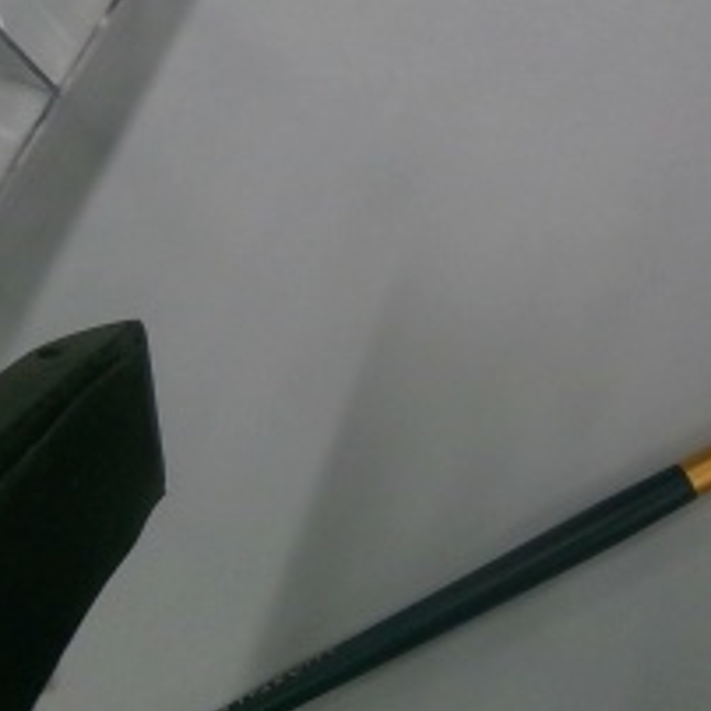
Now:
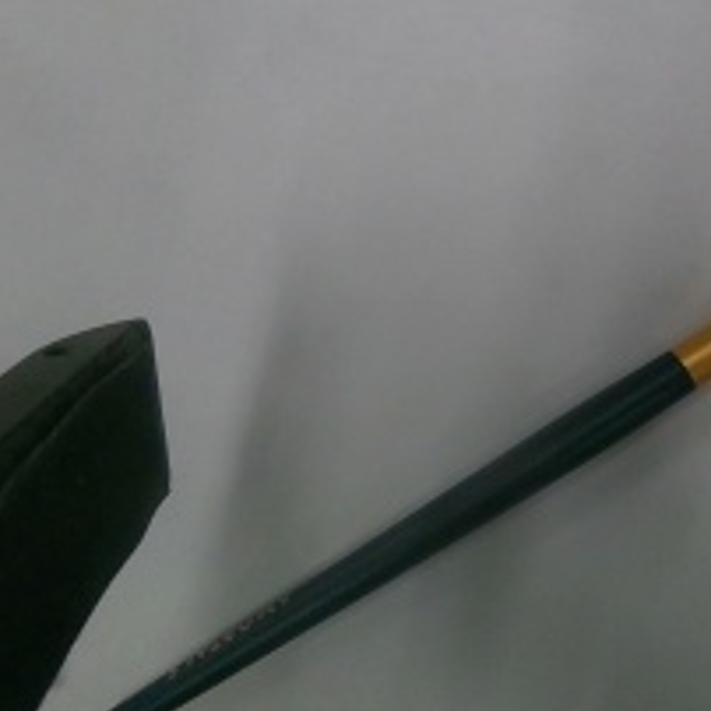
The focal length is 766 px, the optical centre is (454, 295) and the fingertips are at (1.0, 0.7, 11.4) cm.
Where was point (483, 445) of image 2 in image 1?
[511, 534]
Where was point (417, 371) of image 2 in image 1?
[458, 465]
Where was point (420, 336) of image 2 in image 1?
[465, 435]
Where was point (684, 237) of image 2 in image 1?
[691, 371]
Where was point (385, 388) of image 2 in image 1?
[430, 479]
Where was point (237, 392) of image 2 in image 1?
[305, 476]
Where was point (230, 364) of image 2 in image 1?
[302, 451]
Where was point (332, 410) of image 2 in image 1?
[382, 496]
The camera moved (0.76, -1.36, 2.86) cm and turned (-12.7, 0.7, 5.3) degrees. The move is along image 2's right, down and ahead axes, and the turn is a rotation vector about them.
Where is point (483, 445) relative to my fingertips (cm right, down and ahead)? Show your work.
Same point in image 1: (511, 534)
Lens distortion: small
Without the rotation = (511, 534) rotated by (12.7, -0.7, -5.3) degrees = (513, 352)
Shift in y = 352 - 445 = -93 px
Pixels from centre = 352 - 295 = 57 px
Depth = (focal length * move down - pixels from centre * move ahead) / shift = (766 * (-1.36) - 57 * 2.86) / (-93) = (-1041.76 - 163.02) / (-93) = -1204.78 / (-93) = 13.0 cm
Right of the camera = (x - centre x) * depth / focal length = (483 - 454) * 13.0 / 766 = 0.5 cm
Down from the camera = (y - centre y) * depth / focal length = (445 - 295) * 13.0 / 766 = 2.5 cm
Offset = (right, down, depth) - fingertips = (0.5, 2.5, 13.0) - (1.0, 0.7, 11.4) = (-0.5, 1.8, 1.6) cm
Would the fingertips close on that exact spot? no
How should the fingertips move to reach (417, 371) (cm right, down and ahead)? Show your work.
Same point in image 1: (458, 465)
Lens distortion: small
Without the rotation = (458, 465) rotated by (12.7, -0.7, -5.3) degrees = (456, 292)
Shift in y = 292 - 371 = -79 px
Pixels from centre = 292 - 295 = -3 px
Depth = (focal length * move down - pixels from centre * move ahead) / shift = (766 * (-1.36) - (-3) * 2.86) / (-79) = (-1041.76 - (-8.58)) / (-79) = -1033.18 / (-79) = 13.1 cm
Right of the camera = (x - centre x) * depth / focal length = (417 - 454) * 13.1 / 766 = -0.6 cm
Down from the camera = (y - centre y) * depth / focal length = (371 - 295) * 13.1 / 766 = 1.3 cm
Offset = (right, down, depth) - fingertips = (-0.6, 1.3, 13.1) - (1.0, 0.7, 11.4) = (-1.6, 0.6, 1.7) cm
Would the fingertips close on that exact spot? maybe
